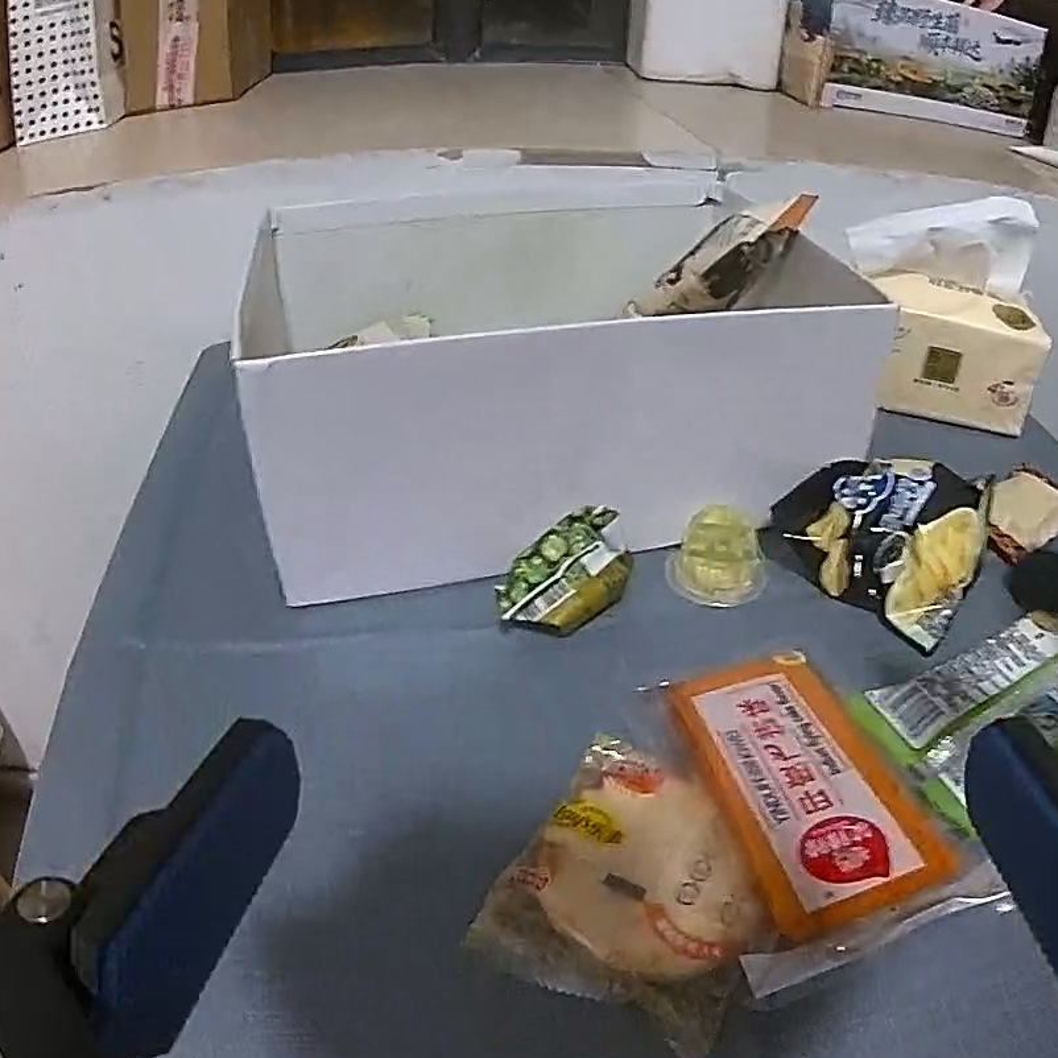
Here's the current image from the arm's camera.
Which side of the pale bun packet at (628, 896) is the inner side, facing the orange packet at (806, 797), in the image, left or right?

right

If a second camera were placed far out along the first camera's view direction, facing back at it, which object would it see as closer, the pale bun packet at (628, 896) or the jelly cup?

the jelly cup

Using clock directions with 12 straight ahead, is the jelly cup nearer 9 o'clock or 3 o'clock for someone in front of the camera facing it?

9 o'clock

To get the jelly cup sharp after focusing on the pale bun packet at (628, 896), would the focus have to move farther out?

yes

